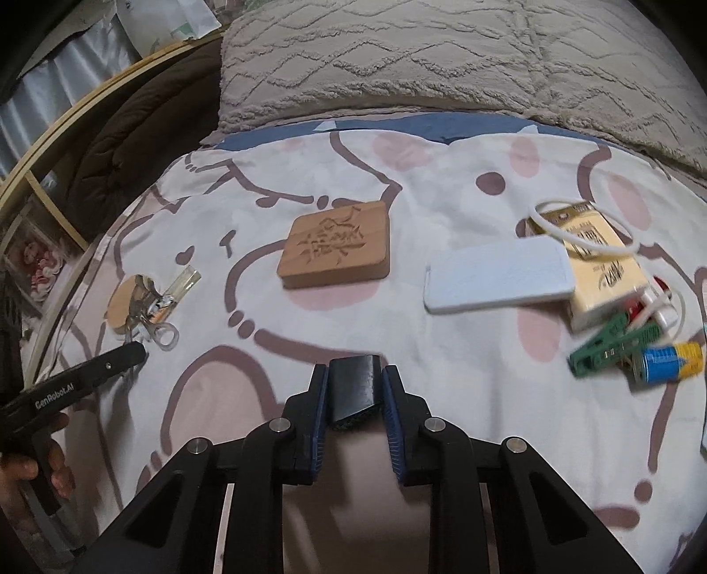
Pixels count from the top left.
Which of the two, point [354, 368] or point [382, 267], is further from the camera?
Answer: point [382, 267]
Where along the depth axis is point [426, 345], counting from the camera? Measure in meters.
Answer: 0.135 m
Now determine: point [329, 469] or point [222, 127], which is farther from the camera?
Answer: point [222, 127]
